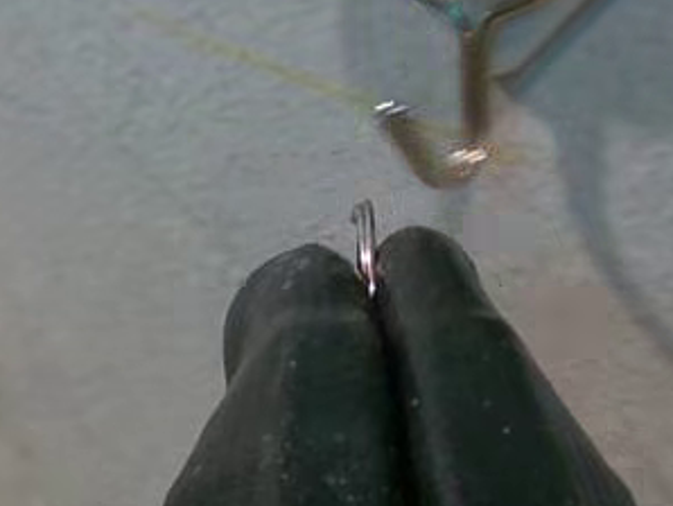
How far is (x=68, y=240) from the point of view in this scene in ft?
0.769

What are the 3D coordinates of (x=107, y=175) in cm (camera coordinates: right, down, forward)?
(-5.2, -1.8, 20.8)

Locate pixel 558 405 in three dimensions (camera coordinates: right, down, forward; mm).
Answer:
(17, 12, 73)

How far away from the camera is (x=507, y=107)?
12.8 centimetres

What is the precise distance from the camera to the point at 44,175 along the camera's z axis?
229mm

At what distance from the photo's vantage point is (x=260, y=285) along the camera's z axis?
9.7 cm

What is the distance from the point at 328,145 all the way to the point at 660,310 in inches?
2.35

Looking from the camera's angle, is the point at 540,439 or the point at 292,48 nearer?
the point at 540,439

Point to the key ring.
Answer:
(364, 247)

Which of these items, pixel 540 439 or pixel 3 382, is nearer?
pixel 540 439

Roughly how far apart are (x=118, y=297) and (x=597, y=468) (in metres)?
0.177

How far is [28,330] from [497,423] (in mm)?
239

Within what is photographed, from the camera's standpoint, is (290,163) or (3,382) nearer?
(290,163)

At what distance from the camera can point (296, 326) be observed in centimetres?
7.5

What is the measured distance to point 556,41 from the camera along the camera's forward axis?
11.8cm

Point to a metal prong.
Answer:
(473, 141)

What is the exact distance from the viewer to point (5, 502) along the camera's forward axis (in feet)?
1.228

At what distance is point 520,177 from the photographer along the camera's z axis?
13.2 cm

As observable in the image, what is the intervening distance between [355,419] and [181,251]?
0.457 feet
